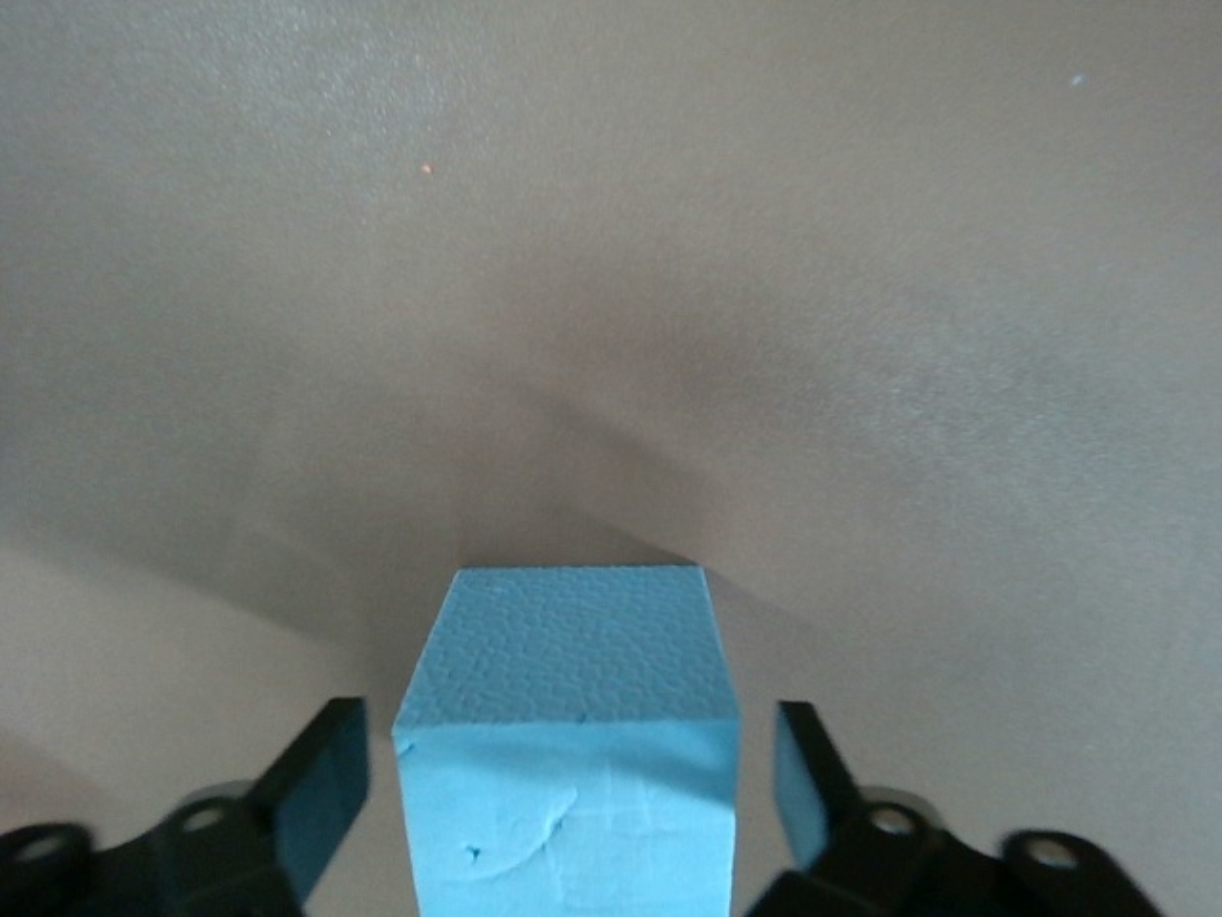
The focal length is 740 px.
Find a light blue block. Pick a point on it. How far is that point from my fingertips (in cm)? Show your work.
Where the fingertips would meet: pixel (570, 746), depth ≈ 16.4 cm
Light blue block: pixel (566, 726), depth ≈ 12.6 cm
Ahead = object depth − fingertip depth = 12.6 − 16.4 = -3.8 cm
Right of the fingertips ≈ 0.2 cm
Down from the fingertips ≈ -1.8 cm
Total distance = √(ahead² + right² + down²) = √((-3.8)² + 0.2² + (-1.8)²) = 4.2 cm
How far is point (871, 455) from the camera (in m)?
0.17
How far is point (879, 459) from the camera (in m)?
0.17
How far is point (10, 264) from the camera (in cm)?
15.8
